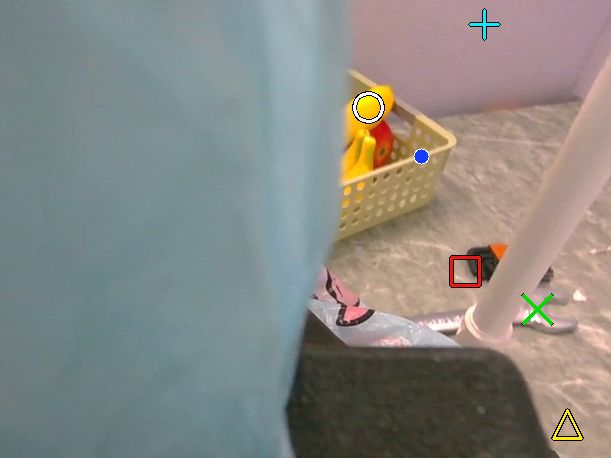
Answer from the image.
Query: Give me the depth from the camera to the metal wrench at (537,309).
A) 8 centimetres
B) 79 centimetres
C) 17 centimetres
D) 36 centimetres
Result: D
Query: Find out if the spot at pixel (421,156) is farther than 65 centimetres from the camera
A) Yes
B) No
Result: B
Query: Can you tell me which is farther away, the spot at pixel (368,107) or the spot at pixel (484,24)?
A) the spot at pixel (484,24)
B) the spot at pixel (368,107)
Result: A
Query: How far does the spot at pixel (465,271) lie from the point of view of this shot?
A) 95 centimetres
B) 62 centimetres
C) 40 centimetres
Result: C
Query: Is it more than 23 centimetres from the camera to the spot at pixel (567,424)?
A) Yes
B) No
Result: A
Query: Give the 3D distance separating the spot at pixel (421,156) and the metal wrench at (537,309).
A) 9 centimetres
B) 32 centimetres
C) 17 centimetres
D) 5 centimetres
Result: C
